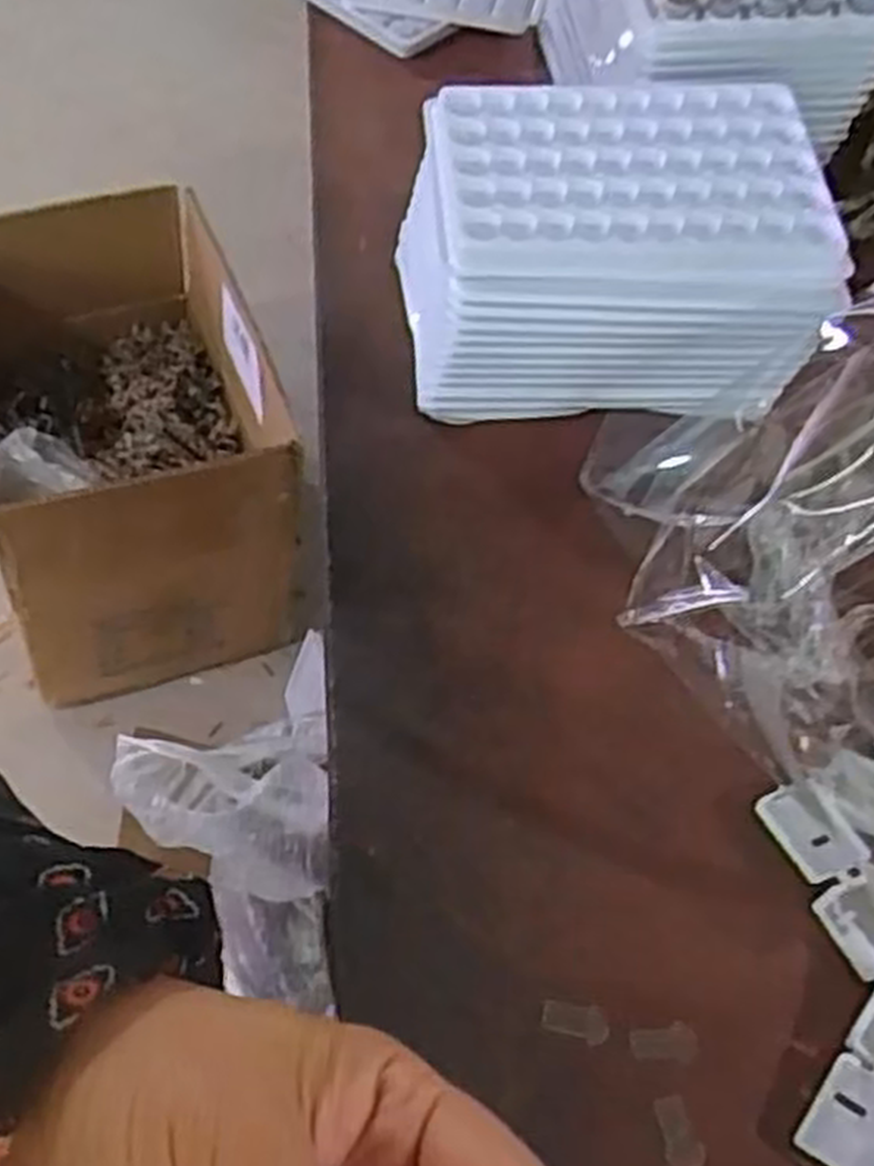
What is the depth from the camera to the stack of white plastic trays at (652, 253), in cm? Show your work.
Opposite edges: (396, 259), (851, 259)
Actual size across the view: about 16.0 cm
Size in pixels = 851 - 396 = 455 px
Focal length: about 1090 px
Distance = focal length * actual size / size in pixels = 1090 * 16.0 / 455 = 38.3 cm
